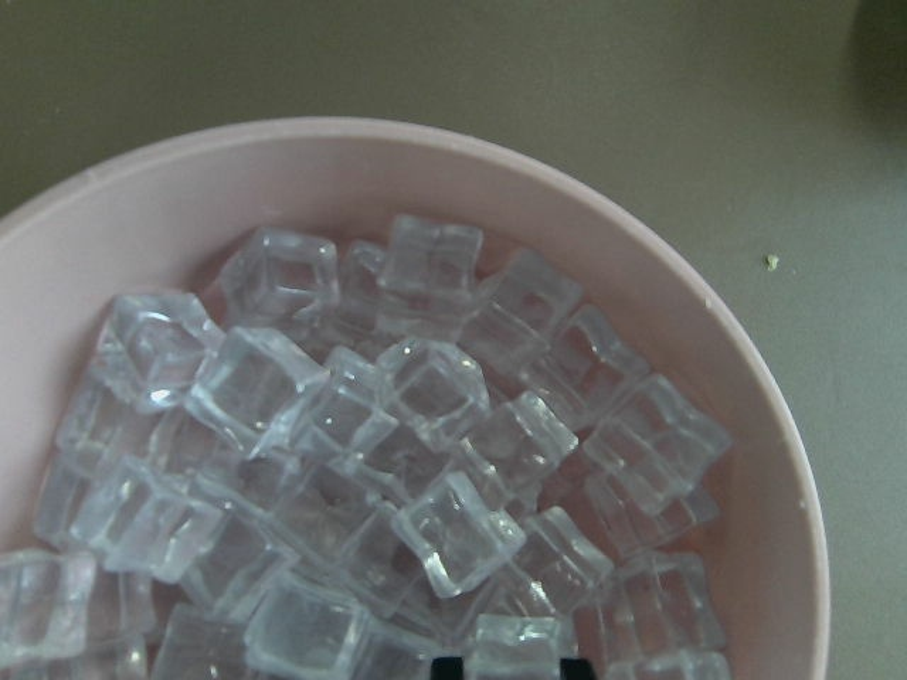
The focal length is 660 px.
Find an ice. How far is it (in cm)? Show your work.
Location: (427, 279)
Opposite edges: (418, 335), (435, 223)
Size in pixels = sqrt((435 - 418)^2 + (335 - 223)^2) = 113 px
Physical size ≈ 2.8 cm
Distance from the camera = focal length * physical size / size in pixels = 660 * 2.8 / 113 = 16.4 cm
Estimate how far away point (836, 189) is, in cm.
25.1
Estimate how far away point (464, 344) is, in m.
0.165
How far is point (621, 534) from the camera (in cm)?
17.3
